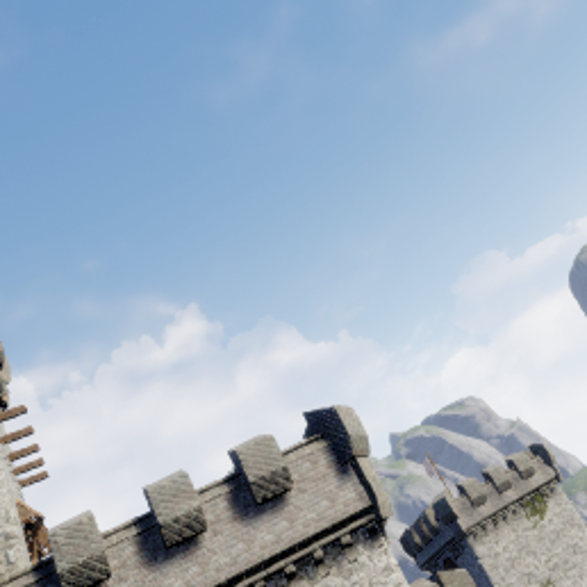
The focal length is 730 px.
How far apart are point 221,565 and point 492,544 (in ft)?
133

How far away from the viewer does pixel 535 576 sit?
57733 mm

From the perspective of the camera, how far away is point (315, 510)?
980 inches

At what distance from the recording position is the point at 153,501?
78.3 feet

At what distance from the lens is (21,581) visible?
74.7 feet

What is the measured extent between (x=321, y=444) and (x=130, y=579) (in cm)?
717

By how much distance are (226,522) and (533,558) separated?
137 feet

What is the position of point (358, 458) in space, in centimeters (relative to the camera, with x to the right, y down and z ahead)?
(230, 544, 2582)

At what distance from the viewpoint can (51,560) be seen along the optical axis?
76.1 ft

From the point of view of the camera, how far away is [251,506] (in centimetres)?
2470

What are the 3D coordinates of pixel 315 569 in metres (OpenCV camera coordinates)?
(0.77, 8.48, 24.37)

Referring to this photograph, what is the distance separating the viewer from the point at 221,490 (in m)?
24.8

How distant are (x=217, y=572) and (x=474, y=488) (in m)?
40.2

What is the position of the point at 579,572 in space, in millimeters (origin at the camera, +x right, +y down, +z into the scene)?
(22104, 20906, 58329)

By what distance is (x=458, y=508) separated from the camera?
5913 cm

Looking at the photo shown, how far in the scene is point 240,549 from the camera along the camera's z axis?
78.7 feet
